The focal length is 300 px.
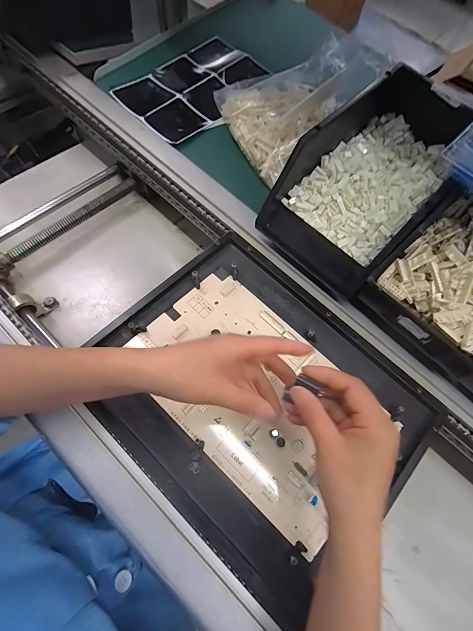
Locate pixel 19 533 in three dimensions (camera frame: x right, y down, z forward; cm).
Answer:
(-17.5, 17.7, 22.9)

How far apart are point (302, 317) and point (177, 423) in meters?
0.20

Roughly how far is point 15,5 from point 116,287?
17.21 inches

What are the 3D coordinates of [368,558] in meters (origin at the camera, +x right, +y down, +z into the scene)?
(0.091, 0.168, 0.191)

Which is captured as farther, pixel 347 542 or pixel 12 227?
pixel 12 227

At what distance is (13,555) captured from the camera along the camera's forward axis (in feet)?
0.71

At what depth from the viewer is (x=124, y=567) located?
0.33 metres

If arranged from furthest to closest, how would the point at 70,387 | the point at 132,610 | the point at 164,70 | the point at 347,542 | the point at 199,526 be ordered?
the point at 164,70, the point at 132,610, the point at 199,526, the point at 70,387, the point at 347,542

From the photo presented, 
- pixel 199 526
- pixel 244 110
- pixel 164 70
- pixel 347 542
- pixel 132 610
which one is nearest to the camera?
pixel 347 542

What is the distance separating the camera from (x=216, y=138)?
1.629ft

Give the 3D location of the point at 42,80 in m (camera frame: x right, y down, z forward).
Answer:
(-0.322, -0.389, 0.531)

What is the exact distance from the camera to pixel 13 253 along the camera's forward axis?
1.531 feet

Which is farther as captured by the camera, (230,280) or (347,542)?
(230,280)

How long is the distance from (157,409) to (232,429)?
0.08m

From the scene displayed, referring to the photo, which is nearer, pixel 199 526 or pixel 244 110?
pixel 199 526

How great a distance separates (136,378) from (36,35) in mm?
640

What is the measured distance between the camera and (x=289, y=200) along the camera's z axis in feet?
1.26

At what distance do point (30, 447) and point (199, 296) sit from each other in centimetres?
31.3

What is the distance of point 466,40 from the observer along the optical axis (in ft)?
6.41

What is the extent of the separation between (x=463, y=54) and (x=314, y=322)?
2.54 m

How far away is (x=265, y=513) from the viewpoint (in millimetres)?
279

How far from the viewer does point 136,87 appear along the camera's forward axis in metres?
0.53

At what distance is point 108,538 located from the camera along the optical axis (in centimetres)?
33.5
